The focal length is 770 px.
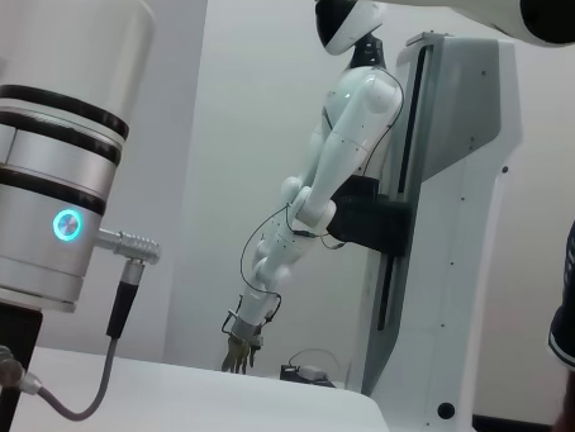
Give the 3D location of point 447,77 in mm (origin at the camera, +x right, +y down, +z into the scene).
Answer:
(391, -340, 1921)

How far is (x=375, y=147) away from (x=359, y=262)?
699 mm

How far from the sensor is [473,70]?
1927 millimetres

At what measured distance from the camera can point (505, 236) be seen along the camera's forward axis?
2.776 metres

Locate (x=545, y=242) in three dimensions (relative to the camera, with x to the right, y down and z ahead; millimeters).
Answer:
(895, 91, 2793)

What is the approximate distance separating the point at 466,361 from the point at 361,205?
47.7cm

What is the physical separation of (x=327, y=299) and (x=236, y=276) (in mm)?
317

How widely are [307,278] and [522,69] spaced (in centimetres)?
102.7

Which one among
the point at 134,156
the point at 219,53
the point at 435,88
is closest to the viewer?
the point at 134,156

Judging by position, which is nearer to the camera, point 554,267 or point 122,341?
point 122,341

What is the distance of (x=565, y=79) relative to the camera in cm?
272.0

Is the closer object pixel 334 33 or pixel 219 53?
pixel 334 33

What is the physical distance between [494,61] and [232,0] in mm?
945

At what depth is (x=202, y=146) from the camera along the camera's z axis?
2547 millimetres

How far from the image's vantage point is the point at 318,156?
6.651 feet

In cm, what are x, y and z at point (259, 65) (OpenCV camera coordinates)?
(-9.3, -49.8, 252.9)

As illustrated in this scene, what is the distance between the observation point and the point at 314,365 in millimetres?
2474

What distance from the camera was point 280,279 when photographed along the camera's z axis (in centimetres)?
192.5

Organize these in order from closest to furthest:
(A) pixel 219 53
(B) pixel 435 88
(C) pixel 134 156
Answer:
(C) pixel 134 156 < (B) pixel 435 88 < (A) pixel 219 53

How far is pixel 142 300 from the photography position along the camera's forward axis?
2.509 ft

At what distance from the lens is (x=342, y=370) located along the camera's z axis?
2.464m

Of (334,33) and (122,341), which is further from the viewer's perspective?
(334,33)

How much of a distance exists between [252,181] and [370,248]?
0.652 meters
